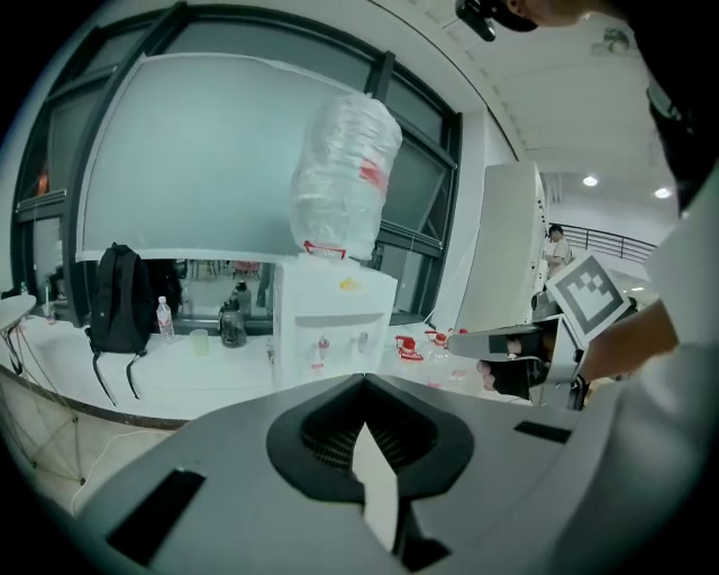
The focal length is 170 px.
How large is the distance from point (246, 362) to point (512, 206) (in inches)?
73.08

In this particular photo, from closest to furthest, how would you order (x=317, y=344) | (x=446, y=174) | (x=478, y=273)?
1. (x=317, y=344)
2. (x=478, y=273)
3. (x=446, y=174)

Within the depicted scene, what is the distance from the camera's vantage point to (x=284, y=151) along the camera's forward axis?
27.93 inches

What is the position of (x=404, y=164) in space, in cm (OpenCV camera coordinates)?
(33.4, -96.0, 112.5)

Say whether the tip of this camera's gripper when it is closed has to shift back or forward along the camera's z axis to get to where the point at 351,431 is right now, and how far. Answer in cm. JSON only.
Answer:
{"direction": "back", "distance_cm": 2.1}

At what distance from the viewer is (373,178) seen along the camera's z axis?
0.384m

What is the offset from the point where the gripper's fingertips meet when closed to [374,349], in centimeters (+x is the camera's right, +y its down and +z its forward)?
(3.1, 13.6, 39.4)

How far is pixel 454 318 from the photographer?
4.381ft

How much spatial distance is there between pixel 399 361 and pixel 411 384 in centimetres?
75.6

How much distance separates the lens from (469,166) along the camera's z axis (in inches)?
46.53

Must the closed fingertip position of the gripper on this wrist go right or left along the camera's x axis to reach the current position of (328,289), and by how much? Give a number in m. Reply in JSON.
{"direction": "left", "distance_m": 0.080}

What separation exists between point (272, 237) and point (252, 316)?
0.493 meters

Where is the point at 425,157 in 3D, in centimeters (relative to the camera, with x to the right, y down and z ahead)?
(54.3, -112.2, 119.7)

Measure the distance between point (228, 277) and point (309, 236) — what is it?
0.754m

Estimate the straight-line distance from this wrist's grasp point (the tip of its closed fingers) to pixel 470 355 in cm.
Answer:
12.6

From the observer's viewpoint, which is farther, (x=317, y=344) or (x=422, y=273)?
(x=422, y=273)

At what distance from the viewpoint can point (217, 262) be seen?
29.20 inches

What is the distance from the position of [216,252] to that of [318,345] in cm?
77.9

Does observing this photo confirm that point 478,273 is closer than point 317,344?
No

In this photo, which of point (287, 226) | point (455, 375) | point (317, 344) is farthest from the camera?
point (455, 375)

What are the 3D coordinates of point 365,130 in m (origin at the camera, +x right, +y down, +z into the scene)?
(0.009, -0.386, 0.328)

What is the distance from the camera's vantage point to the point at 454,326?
1327 mm

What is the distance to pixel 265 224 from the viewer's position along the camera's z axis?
0.790 meters

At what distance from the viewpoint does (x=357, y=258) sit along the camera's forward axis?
466 mm

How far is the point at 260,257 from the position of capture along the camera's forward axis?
2.687ft

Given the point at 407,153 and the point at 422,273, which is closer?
the point at 407,153

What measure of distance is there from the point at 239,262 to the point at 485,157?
2.001m
